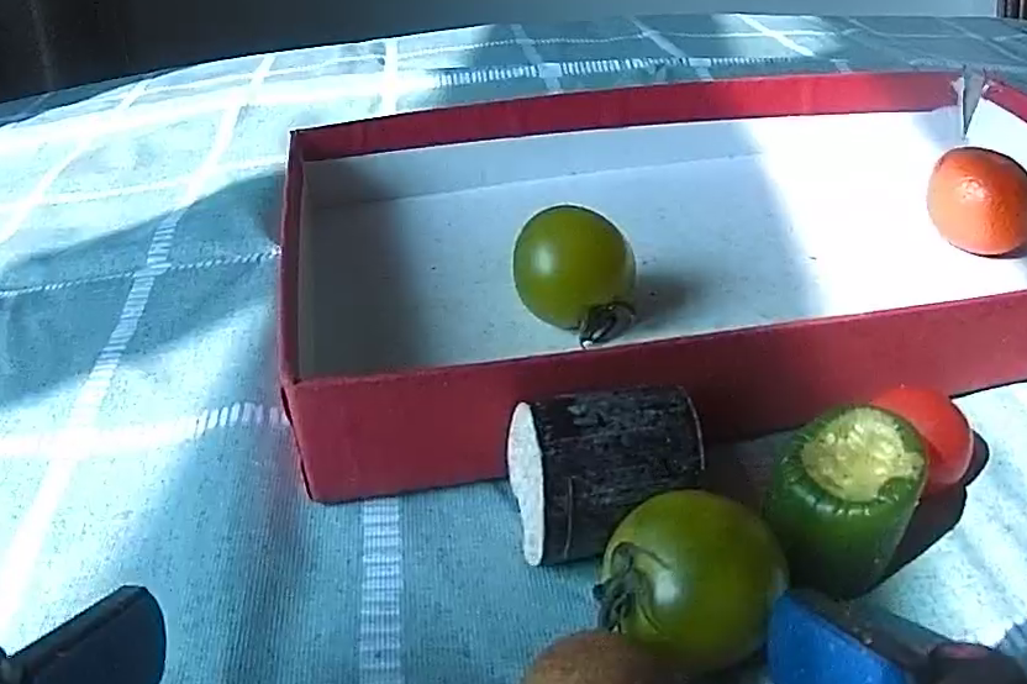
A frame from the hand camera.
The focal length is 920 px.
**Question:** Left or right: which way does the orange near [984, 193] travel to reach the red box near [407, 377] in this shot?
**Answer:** left

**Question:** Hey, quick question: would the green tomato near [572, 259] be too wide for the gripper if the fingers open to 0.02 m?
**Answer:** Yes.

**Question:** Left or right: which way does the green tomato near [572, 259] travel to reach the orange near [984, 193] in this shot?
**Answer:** right

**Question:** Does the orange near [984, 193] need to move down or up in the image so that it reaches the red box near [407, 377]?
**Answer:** down

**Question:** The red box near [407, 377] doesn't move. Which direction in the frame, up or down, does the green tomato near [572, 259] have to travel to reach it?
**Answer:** down

